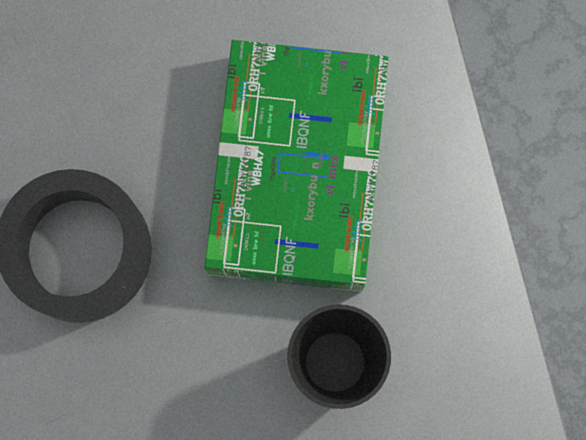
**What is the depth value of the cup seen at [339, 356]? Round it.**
approximately 1.03 m

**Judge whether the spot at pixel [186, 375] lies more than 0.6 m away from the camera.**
yes

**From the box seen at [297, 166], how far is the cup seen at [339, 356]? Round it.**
approximately 0.14 m

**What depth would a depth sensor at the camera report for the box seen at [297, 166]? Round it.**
approximately 1.01 m

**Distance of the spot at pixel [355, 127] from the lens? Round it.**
approximately 1.01 m

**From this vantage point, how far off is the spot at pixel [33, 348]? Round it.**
approximately 1.04 m

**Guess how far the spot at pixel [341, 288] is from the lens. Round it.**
approximately 1.04 m

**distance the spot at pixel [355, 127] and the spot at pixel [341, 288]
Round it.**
approximately 0.12 m

